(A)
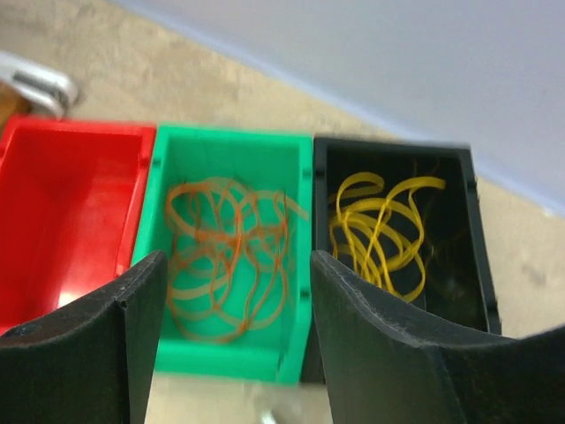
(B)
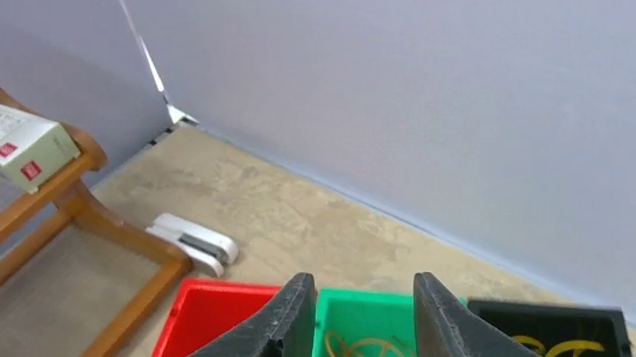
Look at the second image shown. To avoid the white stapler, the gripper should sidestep right.
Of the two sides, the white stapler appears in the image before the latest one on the left.
